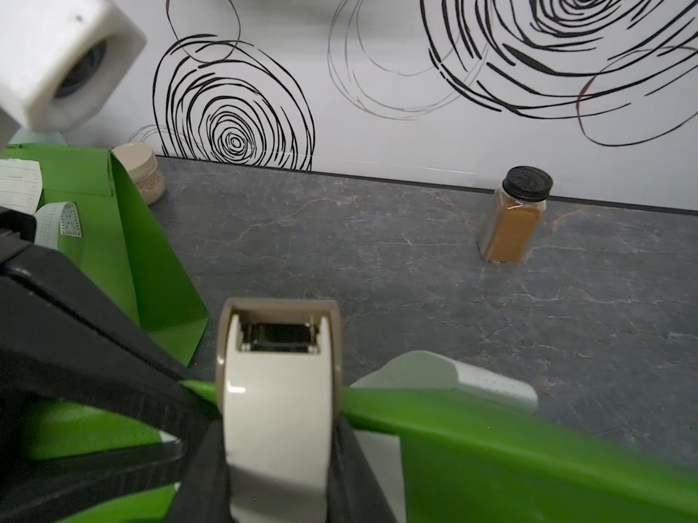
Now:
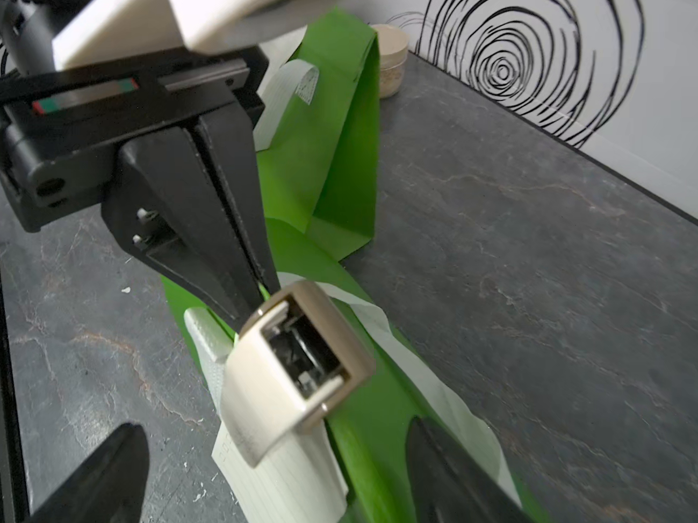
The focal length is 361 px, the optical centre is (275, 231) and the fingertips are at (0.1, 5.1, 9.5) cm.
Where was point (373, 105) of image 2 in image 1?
[143, 210]
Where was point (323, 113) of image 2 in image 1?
[99, 236]
